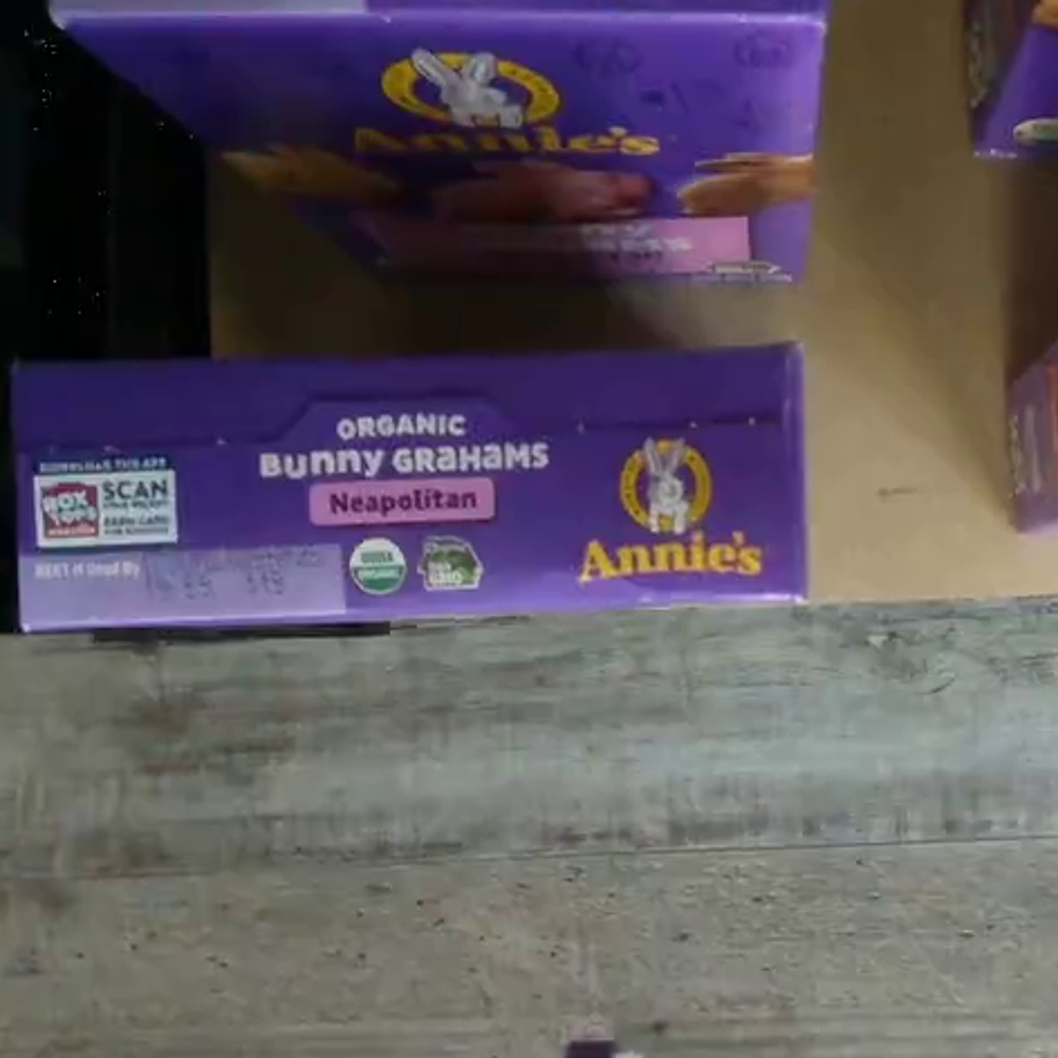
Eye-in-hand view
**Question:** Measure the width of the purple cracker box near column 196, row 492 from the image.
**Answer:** Approximately 4 cm.

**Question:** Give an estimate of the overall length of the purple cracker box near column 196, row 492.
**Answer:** Approximately 13 cm.

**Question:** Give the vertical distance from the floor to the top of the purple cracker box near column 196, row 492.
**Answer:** Approximately 28 cm.

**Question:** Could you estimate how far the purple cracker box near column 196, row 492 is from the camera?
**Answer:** Approximately 23 cm.

